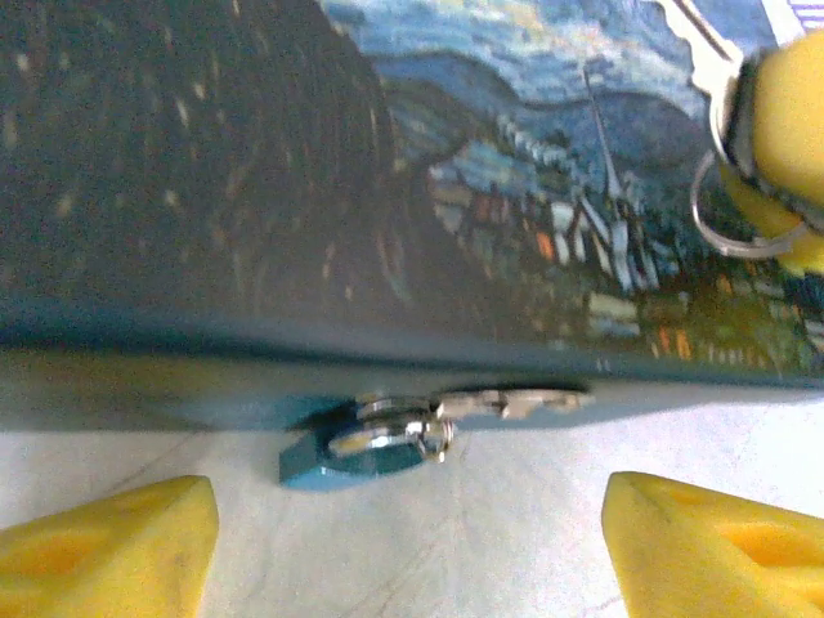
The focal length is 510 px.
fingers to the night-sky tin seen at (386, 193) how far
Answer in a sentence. The gap between the jaw tips and the night-sky tin seen at (386, 193) is about 66 mm.
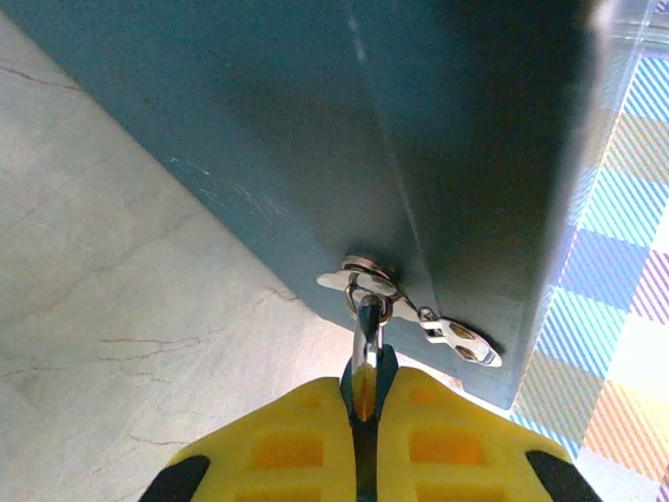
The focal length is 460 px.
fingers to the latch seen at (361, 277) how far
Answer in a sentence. The gap between the jaw tips and the latch seen at (361, 277) is about 25 mm.
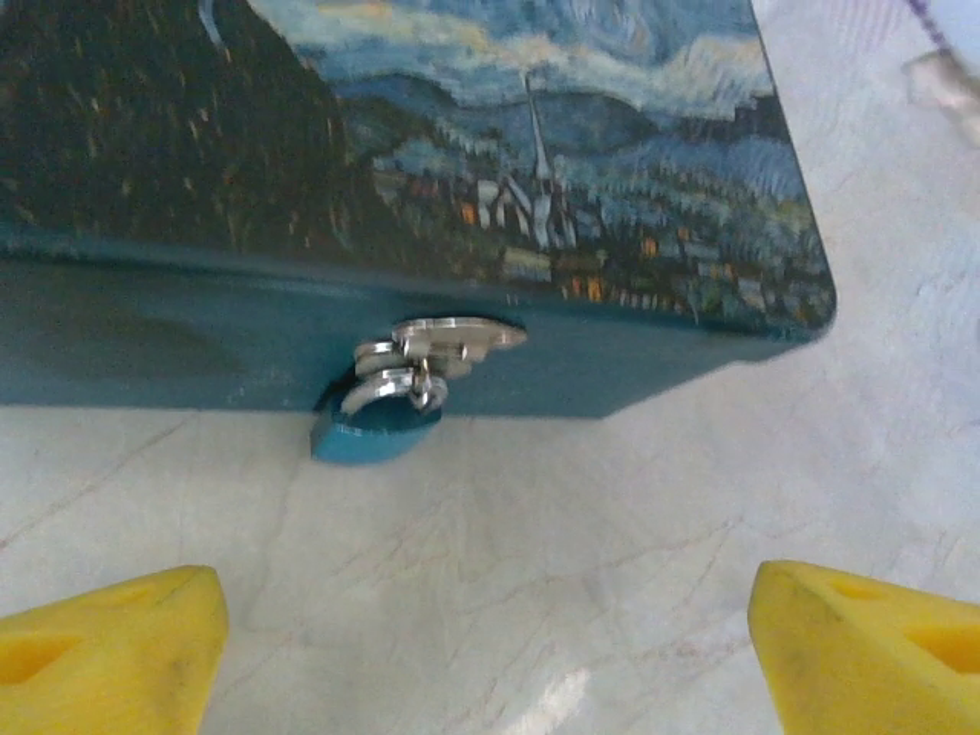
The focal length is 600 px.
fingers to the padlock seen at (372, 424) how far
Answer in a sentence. The gap between the jaw tips and the padlock seen at (372, 424) is about 46 mm.
